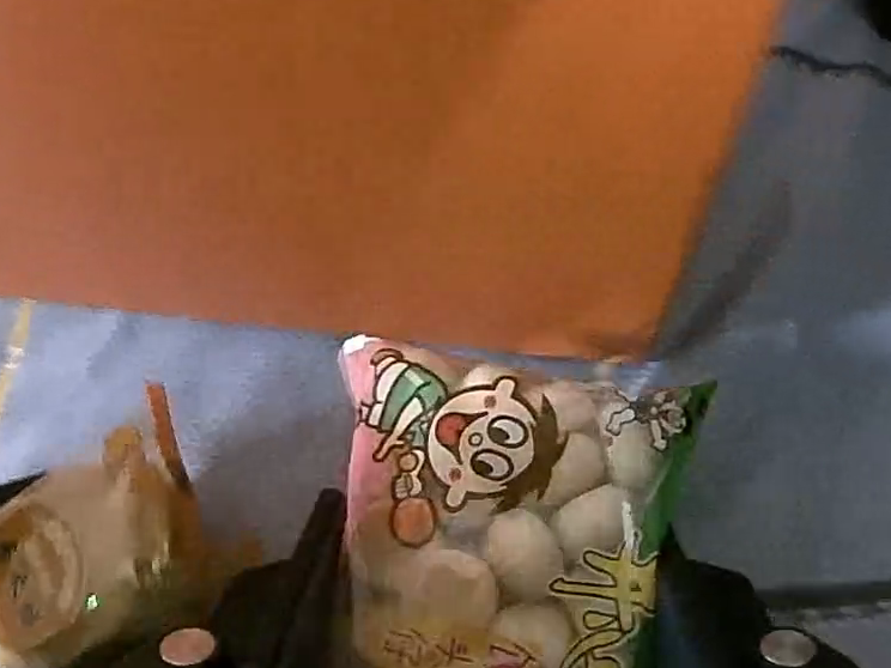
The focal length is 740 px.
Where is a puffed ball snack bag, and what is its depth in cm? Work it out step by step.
Location: (525, 559)
Edge pixels: (346, 543), (655, 583)
Size in pixels = √((655 - 346)² + (583 - 543)²) = 312 px
Actual size ≈ 4.6 cm
Distance = focal length · actual size / size in pixels = 740 · 4.6 / 312 = 10.9 cm
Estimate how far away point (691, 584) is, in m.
0.095
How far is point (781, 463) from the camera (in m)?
0.158
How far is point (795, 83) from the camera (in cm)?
21.7
